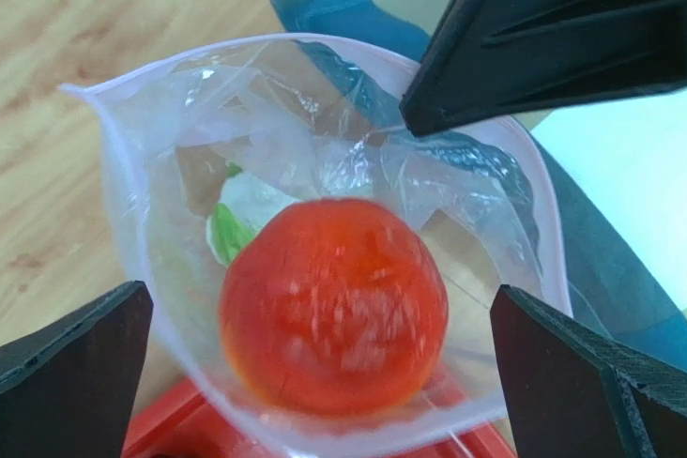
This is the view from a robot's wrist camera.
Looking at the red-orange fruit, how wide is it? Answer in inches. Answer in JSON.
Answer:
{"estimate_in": 3}
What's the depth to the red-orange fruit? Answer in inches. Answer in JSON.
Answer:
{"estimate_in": 7}
